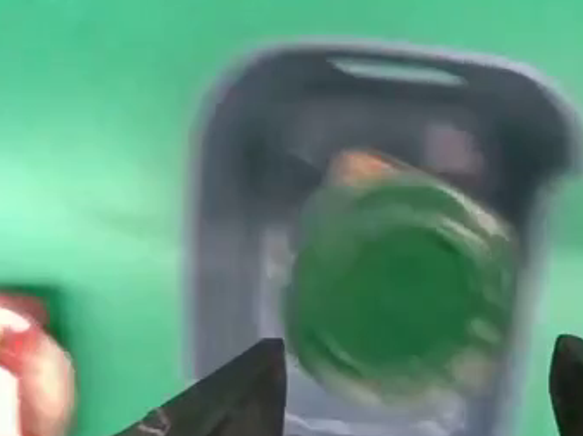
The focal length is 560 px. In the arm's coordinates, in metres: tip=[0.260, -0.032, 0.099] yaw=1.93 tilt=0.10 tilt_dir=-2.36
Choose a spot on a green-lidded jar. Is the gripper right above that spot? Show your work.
Green-lidded jar: pixel (390, 293)
Where the gripper would land: (432, 367)
Offset right in the picture ≈ -0.008 m
Offset up in the picture ≈ 0.016 m
Picture right, in the arm's axes = (cos(yaw), sin(yaw)) = (cos(1.93), sin(1.93)) = (-0.352, 0.936)
Picture up, in the arm's axes = (-sin(yaw), cos(yaw)) = (-0.936, -0.352)
Move = offset right × picture right + offset up × picture up = -0.008 × (-0.352, 0.936) + 0.016 × (-0.936, -0.352) = (-0.012, -0.013) m
Goal = tip + move = (0.260, -0.032) + (-0.012, -0.013) = (0.248, -0.045) m
Distance to move = √((-0.012)² + (-0.013)²) = 0.018 m
Lined up (within 0.02 m)? 0.018 < 0.02, so yes
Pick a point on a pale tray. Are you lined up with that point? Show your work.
Pale tray: pixel (230, 224)
Where the gripper would land: (432, 367)
Offset right in the picture ≈ -0.058 m
Offset up in the picture ≈ 0.015 m
Picture right, in the arm's axes = (cos(yaw), sin(yaw)) = (cos(1.93), sin(1.93)) = (-0.352, 0.936)
Picture up, in the arm's axes = (-sin(yaw), cos(yaw)) = (-0.936, -0.352)
Move = offset right × picture right + offset up × picture up = -0.058 × (-0.352, 0.936) + 0.015 × (-0.936, -0.352) = (0.006, -0.060) m
Goal = tip + move = (0.260, -0.032) + (0.006, -0.060) = (0.266, -0.092) m
Distance to move = √(0.006² + (-0.060)²) = 0.060 m
Lined up (within 0.02 m)? 0.060 ≥ 0.02, so no
